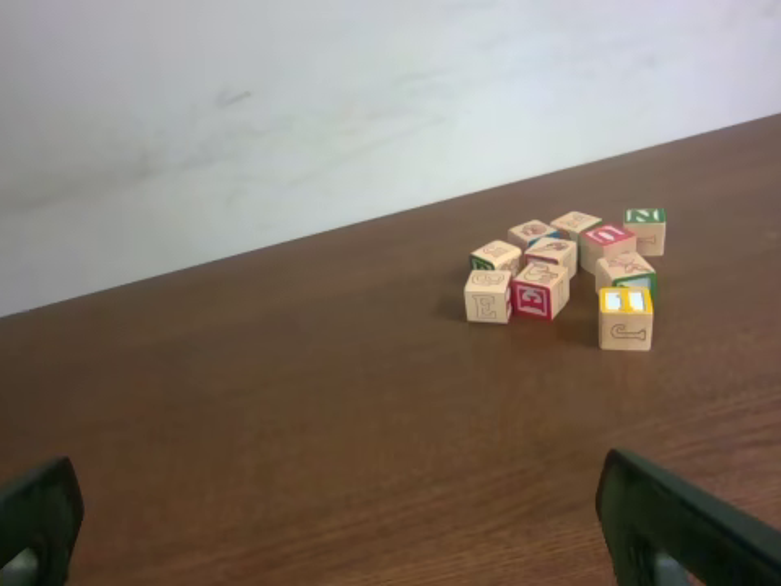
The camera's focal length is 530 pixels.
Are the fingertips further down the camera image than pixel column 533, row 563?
no
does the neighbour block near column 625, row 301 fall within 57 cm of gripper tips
yes
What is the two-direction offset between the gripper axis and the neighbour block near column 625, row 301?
right by 18.4 cm, down by 8.3 cm
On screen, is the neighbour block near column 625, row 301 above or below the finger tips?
above
